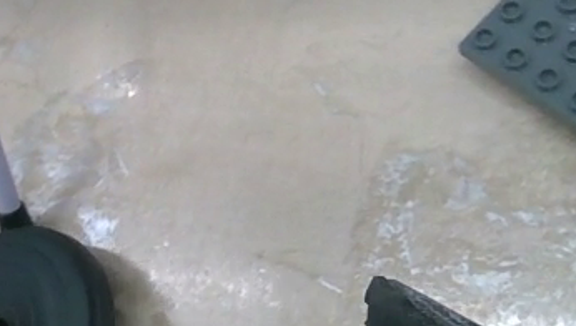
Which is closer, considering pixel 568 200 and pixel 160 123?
pixel 568 200

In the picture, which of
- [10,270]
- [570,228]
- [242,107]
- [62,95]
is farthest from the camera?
[62,95]

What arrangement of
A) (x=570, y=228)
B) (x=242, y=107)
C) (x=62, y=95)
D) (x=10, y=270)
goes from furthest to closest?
(x=62, y=95)
(x=242, y=107)
(x=10, y=270)
(x=570, y=228)

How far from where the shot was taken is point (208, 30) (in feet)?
1.320

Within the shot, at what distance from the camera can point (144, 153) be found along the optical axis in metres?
0.389

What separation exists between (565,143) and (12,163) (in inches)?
11.49

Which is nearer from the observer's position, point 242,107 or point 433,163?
point 433,163

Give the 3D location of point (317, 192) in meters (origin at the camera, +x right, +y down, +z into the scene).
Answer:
(0.013, 0.014, 0.356)

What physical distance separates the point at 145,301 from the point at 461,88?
184 mm

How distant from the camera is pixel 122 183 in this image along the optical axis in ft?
1.271

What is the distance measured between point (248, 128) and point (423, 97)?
8.6cm

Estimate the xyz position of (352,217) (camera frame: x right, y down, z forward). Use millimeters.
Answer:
(28, 26, 347)

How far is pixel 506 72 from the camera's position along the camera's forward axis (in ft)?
1.074

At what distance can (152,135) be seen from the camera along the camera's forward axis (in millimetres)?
392

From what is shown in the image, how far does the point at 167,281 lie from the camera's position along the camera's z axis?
0.361 meters

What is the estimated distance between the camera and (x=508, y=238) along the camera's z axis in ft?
1.069

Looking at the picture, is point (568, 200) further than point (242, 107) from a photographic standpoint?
No

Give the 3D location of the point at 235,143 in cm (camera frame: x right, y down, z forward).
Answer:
(-2.8, -1.0, 37.6)

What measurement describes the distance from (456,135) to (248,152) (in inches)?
3.91

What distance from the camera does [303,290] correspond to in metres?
0.342

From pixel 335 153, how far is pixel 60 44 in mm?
188

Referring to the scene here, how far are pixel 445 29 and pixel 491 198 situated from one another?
87mm

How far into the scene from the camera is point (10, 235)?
1.179ft
